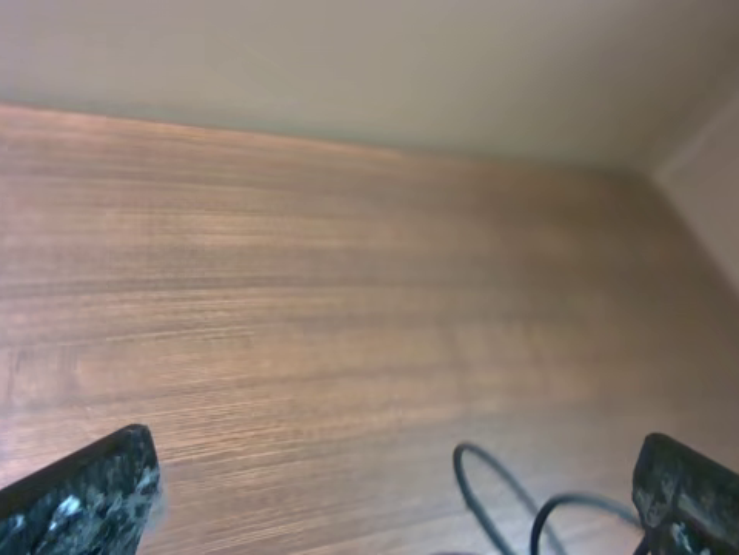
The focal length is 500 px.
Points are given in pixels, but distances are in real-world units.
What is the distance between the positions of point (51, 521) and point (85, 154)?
537 mm

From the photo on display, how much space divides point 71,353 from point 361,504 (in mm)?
255

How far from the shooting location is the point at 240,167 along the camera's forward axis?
58.2 cm

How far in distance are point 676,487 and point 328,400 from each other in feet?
1.254

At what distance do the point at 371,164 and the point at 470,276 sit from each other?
0.665ft

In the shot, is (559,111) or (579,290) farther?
(559,111)

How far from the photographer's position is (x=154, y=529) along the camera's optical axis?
346 mm

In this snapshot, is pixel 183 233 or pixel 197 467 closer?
pixel 197 467

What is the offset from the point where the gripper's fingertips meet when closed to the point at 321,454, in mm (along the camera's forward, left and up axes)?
(317, 45, -111)

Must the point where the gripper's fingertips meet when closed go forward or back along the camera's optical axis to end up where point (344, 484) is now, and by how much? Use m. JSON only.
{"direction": "forward", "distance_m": 0.308}

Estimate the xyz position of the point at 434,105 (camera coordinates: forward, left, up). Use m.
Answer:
(0.675, -0.090, 0.234)

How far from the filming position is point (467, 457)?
451mm

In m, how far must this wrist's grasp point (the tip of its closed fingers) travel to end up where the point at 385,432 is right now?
0.361

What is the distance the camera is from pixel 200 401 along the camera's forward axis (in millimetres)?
408

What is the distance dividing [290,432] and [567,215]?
1.792ft

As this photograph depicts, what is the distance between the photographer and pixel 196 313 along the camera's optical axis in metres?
0.454

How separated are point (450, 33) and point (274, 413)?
0.474 m

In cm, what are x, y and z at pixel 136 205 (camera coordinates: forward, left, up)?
(50.4, 22.8, 7.0)

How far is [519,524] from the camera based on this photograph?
1.404ft

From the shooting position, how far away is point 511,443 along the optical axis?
47.5cm

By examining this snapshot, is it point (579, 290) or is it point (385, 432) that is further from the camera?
point (579, 290)

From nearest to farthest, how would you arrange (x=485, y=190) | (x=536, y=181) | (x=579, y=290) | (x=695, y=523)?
(x=695, y=523)
(x=579, y=290)
(x=485, y=190)
(x=536, y=181)

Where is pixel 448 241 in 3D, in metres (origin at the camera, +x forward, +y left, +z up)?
(0.623, -0.100, 0.046)

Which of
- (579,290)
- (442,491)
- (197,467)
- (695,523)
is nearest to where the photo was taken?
(695,523)

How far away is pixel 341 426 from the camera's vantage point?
1.418ft

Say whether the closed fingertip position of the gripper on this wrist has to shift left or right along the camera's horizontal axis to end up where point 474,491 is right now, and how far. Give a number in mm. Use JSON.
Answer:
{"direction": "right", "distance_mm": 88}

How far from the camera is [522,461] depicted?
467mm
